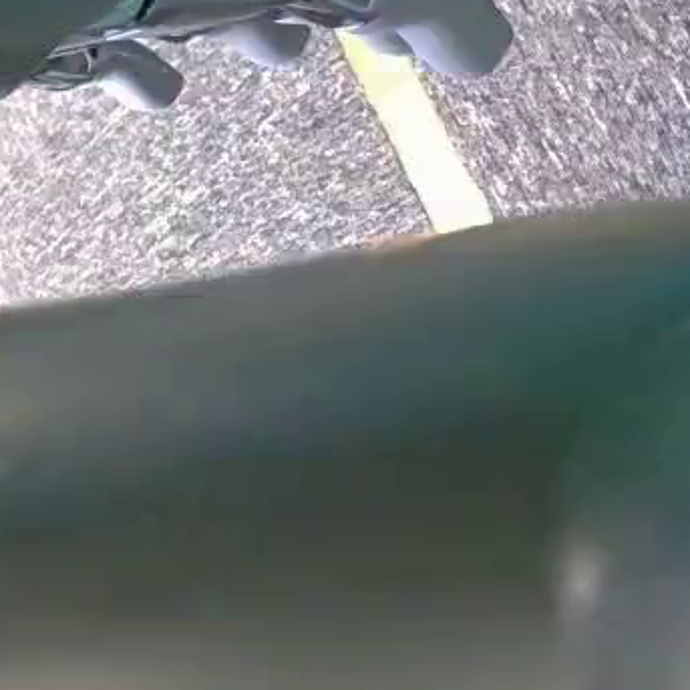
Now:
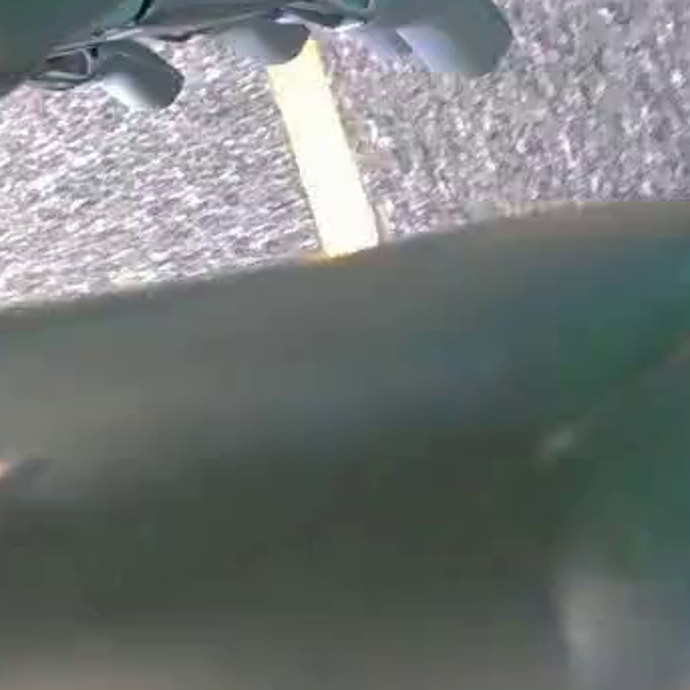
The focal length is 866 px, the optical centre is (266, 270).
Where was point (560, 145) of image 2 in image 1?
[672, 90]
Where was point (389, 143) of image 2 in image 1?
[490, 122]
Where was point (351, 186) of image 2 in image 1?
[458, 175]
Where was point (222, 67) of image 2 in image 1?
[310, 78]
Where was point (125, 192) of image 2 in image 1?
[235, 218]
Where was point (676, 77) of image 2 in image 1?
out of view
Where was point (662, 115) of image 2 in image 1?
out of view
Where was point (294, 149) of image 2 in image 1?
[394, 146]
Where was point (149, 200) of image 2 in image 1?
[260, 222]
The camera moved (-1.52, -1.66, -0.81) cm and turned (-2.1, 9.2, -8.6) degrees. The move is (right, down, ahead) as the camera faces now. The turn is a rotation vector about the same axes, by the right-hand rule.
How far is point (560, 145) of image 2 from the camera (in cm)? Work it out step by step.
Match in image 1: (672, 90)
Lens distortion: small
With the camera's turn undone = (672, 90) rotated by (2.1, -9.2, 8.6) degrees = (538, 118)
Parallax in y = 118 − 145 = -27 px
Pixels from centre = 118 − 270 = -152 px
Depth = (focal length × move down − pixels from centre × move ahead) ÷ parallax = (866 × (-1.66) − (-152) × (-0.81)) ÷ (-27) = (-1437.56 − 123.12) ÷ (-27) = -1560.68 ÷ (-27) = 57.8 cm
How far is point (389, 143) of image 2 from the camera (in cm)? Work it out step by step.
Match in image 1: (490, 122)
Lens distortion: small
With the camera's turn undone = (490, 122) rotated by (2.1, -9.2, 8.6) degrees = (369, 118)
Parallax in y = 118 − 143 = -25 px
Pixels from centre = 118 − 270 = -152 px
Depth = (focal length × move down − pixels from centre × move ahead) ÷ parallax = (866 × (-1.66) − (-152) × (-0.81)) ÷ (-25) = (-1437.56 − 123.12) ÷ (-25) = -1560.68 ÷ (-25) = 62.4 cm
